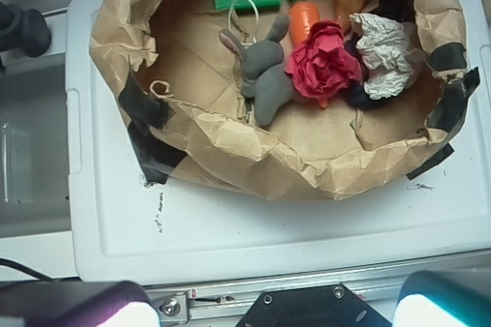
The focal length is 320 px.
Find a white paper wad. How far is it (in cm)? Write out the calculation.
Location: (385, 47)
Edge pixels: (362, 57), (415, 47)
Apparent size = sqrt((415 - 362)^2 + (57 - 47)^2) = 54 px
Real size: about 4.3 cm
Distance = focal length * real size / apparent size = 320 * 4.3 / 54 = 25.5 cm
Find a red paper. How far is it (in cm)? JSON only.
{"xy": [322, 63], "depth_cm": 24.1}
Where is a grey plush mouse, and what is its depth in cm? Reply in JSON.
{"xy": [267, 72], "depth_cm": 26.8}
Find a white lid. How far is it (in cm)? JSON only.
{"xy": [261, 230], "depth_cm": 28.6}
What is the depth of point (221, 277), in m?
0.283
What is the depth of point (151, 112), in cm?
19.5
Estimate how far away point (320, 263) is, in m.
0.281
